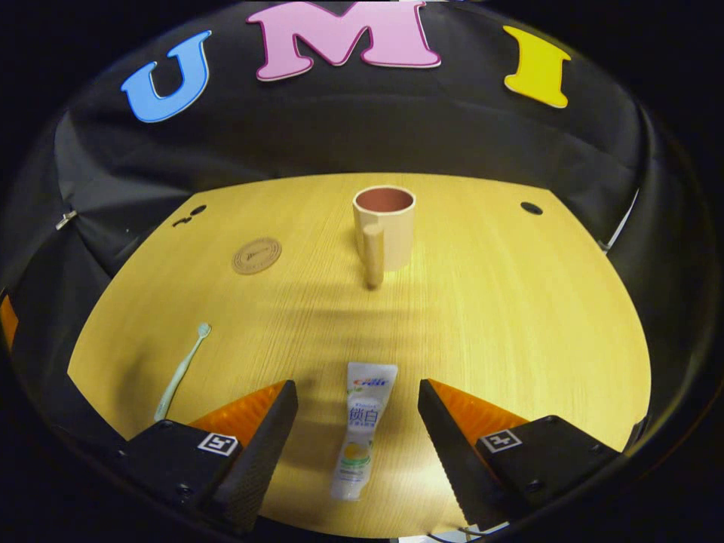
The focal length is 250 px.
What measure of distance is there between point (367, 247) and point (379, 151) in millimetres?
378

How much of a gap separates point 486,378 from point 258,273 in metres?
0.312

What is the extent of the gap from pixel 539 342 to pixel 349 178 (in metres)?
0.512

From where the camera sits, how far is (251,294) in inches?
11.24

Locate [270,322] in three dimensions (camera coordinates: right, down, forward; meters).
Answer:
(-0.103, 0.065, 0.253)

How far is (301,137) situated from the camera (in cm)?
44.7

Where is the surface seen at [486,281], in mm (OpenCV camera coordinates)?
(157, 14, 275)

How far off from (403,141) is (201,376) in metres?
0.585

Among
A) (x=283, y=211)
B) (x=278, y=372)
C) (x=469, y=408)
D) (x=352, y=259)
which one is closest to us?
(x=469, y=408)

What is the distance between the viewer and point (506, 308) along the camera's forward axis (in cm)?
24.4

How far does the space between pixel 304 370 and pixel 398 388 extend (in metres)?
0.091

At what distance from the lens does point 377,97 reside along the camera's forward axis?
13.98 inches

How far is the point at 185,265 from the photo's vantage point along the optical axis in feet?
1.131

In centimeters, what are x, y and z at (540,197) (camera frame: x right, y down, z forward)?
(43.0, -20.3, 44.0)

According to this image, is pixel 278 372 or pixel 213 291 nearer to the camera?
pixel 278 372

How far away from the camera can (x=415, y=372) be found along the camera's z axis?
0.203 meters

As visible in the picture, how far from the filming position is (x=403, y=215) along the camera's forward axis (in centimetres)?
24.4

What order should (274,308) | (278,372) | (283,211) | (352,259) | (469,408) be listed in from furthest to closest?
(283,211) → (352,259) → (274,308) → (278,372) → (469,408)

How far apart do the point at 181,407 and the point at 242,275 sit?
0.723 feet

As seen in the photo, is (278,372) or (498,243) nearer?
(278,372)

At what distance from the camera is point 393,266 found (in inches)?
11.52

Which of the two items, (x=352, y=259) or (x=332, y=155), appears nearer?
(x=352, y=259)

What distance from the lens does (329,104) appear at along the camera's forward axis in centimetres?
37.1
